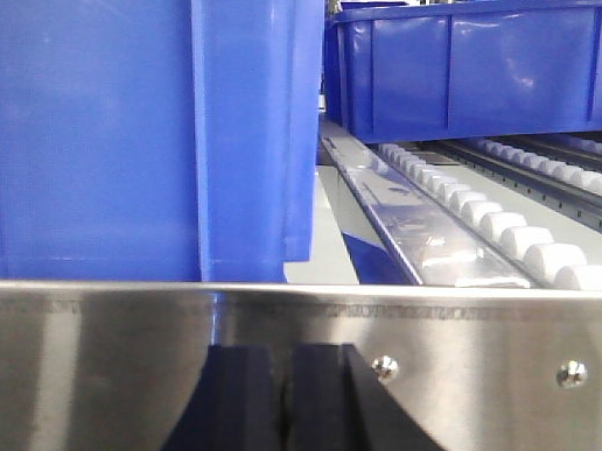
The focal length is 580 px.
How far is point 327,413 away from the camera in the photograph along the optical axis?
3.57 inches

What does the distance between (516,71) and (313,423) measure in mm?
768

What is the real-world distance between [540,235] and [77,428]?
9.70 inches

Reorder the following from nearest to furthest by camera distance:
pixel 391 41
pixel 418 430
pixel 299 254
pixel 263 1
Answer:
1. pixel 418 430
2. pixel 263 1
3. pixel 299 254
4. pixel 391 41

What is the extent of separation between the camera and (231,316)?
19.0 centimetres

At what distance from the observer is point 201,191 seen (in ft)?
0.65

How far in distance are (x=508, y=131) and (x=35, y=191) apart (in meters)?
0.71

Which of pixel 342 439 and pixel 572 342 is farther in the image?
pixel 572 342

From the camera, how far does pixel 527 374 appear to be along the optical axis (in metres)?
0.20

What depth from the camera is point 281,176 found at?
0.21 m

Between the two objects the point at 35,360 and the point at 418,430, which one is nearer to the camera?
the point at 418,430

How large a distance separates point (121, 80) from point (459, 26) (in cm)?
64.5

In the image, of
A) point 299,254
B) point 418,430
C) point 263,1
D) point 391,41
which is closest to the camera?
point 418,430

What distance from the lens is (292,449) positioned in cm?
8.3

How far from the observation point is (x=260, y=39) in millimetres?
186

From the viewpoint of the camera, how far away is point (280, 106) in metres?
0.20

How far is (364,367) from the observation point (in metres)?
0.10

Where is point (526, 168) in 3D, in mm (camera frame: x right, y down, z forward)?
(249, -63, 653)

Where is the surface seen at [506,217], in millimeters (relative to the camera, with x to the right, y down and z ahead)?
(122, -5, 350)

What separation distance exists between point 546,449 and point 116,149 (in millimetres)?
178

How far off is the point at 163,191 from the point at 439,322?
10.4 cm

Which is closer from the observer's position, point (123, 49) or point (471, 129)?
point (123, 49)

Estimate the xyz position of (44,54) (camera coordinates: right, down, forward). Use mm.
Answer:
(-81, -54, 181)
